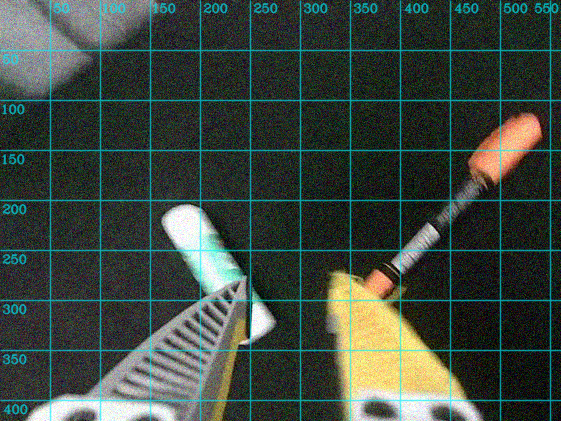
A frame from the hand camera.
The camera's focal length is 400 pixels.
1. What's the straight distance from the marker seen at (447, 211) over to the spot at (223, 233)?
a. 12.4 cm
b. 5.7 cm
a. 12.4 cm
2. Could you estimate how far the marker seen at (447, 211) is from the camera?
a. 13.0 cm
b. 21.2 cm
b. 21.2 cm
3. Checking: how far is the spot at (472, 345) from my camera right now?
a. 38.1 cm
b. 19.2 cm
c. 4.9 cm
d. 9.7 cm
b. 19.2 cm
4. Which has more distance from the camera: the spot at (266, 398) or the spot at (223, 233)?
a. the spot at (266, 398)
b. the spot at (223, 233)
b. the spot at (223, 233)
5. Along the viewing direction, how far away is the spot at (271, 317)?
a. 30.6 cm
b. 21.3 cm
b. 21.3 cm
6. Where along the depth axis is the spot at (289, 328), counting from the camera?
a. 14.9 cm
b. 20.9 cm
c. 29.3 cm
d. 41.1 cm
b. 20.9 cm
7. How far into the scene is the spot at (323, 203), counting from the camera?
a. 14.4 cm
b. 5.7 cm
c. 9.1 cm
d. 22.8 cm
d. 22.8 cm
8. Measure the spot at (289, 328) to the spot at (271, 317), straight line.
1.1 cm
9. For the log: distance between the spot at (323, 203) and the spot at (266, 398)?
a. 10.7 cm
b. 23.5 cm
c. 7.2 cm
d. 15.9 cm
a. 10.7 cm
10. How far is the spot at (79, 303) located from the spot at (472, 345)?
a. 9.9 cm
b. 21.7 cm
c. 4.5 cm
b. 21.7 cm
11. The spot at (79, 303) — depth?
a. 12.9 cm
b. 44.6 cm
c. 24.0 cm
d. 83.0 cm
c. 24.0 cm
